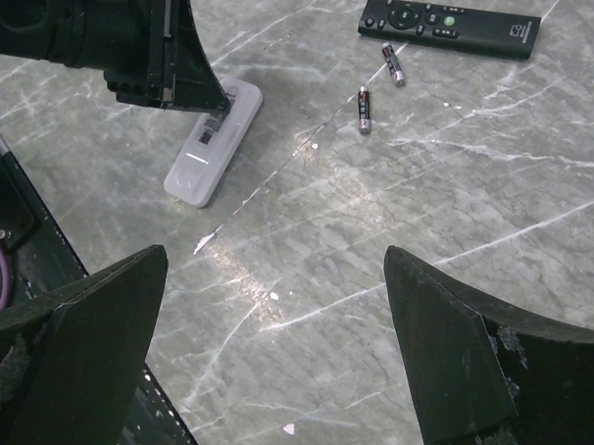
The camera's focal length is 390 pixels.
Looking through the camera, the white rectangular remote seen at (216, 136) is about 37 cm away.
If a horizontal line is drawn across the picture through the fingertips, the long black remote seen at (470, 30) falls above it.
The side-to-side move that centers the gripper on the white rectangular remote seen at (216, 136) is 6 cm left.
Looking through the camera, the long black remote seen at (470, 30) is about 33 cm away.
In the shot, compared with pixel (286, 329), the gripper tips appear higher.
